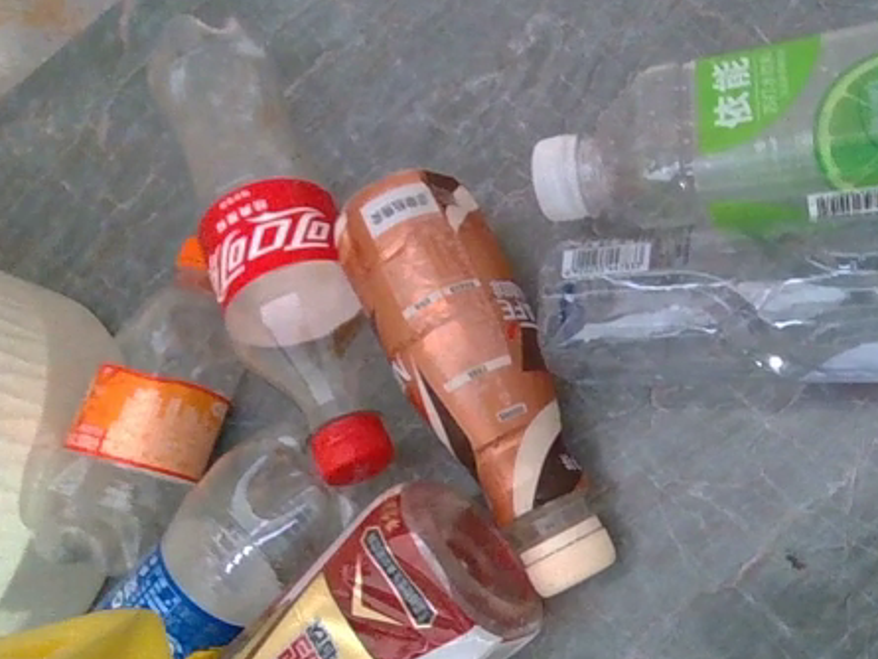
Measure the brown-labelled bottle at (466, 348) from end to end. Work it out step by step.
Real size ~ 16.3 cm
Edge pixels: (383, 178), (580, 580)
Size in pixels = sqrt((580 - 383)**2 + (580 - 178)**2) = 448 px
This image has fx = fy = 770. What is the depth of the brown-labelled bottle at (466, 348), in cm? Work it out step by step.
Distance = focal length * real size / size in pixels = 770 * 16.3 / 448 = 28.0 cm
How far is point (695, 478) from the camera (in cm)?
28.7
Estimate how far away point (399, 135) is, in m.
0.375
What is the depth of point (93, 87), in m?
0.471
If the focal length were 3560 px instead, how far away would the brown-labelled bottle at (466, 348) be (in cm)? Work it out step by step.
Distance = focal length * real size / size in pixels = 3560 * 16.3 / 448 = 129.5 cm
